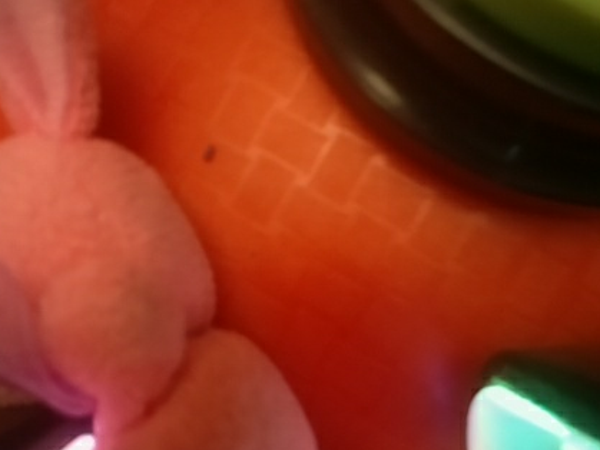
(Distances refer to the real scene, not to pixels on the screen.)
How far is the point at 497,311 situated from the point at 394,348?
0.02 metres

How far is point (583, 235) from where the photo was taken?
7.4 cm

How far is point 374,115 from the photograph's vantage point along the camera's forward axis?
2.99 inches

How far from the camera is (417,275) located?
74 millimetres

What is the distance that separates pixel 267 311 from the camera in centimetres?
7.4

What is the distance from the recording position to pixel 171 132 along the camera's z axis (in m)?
0.08

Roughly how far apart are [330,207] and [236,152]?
0.056 ft

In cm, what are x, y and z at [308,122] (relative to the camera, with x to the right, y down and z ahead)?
(0.1, -1.6, 7.6)

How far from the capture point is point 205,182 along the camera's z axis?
2.99 inches

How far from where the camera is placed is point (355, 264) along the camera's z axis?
7.4 cm

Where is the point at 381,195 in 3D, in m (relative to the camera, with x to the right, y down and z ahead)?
(0.013, -0.005, 0.075)

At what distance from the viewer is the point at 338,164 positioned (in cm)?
7.6

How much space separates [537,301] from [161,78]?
7.0 cm

